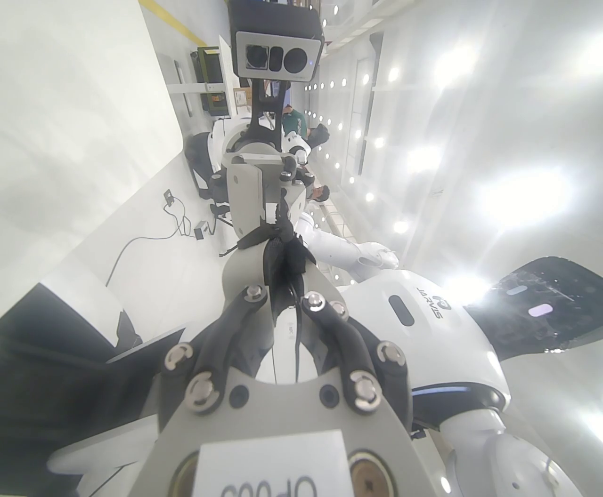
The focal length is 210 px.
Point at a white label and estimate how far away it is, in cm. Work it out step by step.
Pixel: (276, 462)
Edges: (197, 463), (347, 463)
Size in pixels = 347 − 197 = 150 px
Actual size ≈ 3.3 cm
Depth = focal length × actual size / size in pixels = 210 × 3.3 / 150 = 4.6 cm
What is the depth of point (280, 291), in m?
0.12
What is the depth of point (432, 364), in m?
0.35
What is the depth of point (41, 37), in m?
0.24
